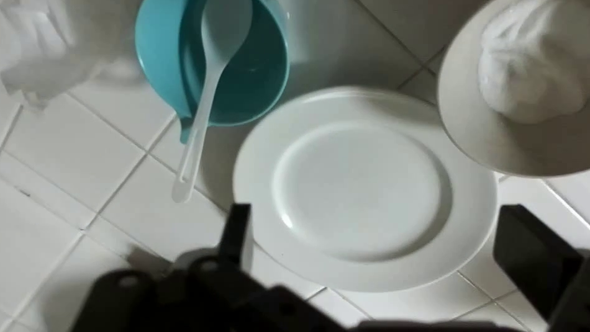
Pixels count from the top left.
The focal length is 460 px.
How far away from the viewer does the blue two-handled cup at (264, 69) sit?
[A] 0.176 metres
[B] 0.322 metres
[C] 1.083 metres
[D] 0.591 metres
B
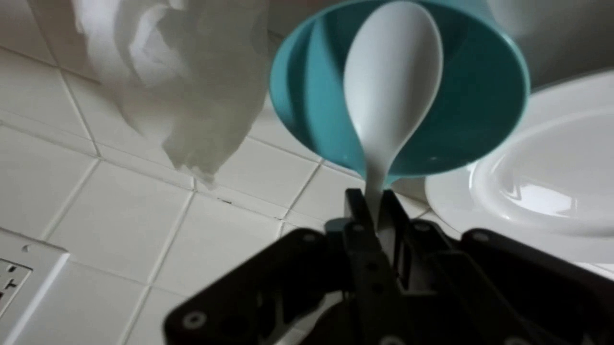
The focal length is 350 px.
How far away from the viewer does the white spoon at (393, 72) sit?
[A] 0.197 metres
[B] 0.133 metres
B
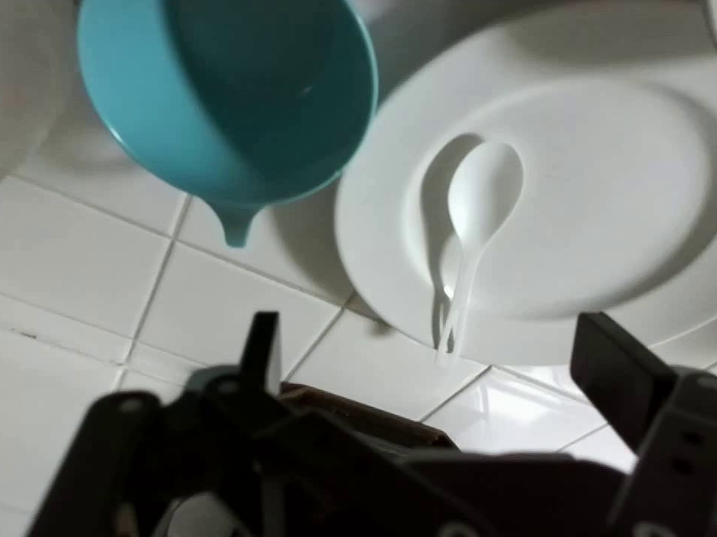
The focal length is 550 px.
How far away from the viewer does the turquoise two-handled cup at (146, 96) sit?
[A] 0.129 metres
[B] 0.083 metres
[C] 0.198 metres
C
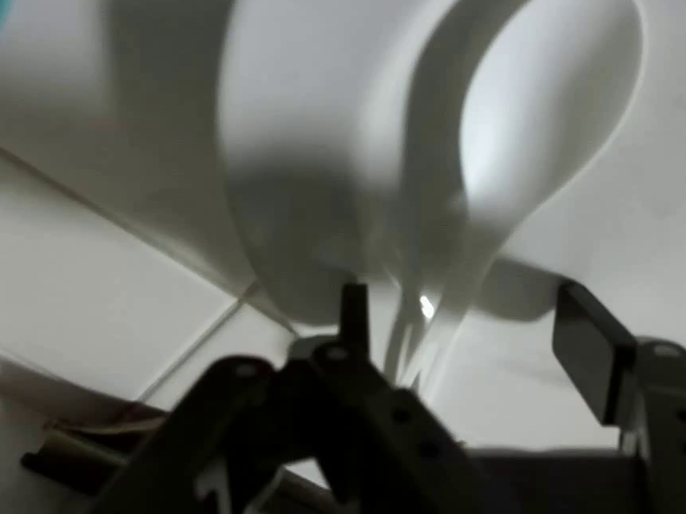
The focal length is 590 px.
How far away from the viewer does pixel (167, 493) sit?
[A] 0.087 metres
[B] 0.406 metres
[C] 0.188 metres
A
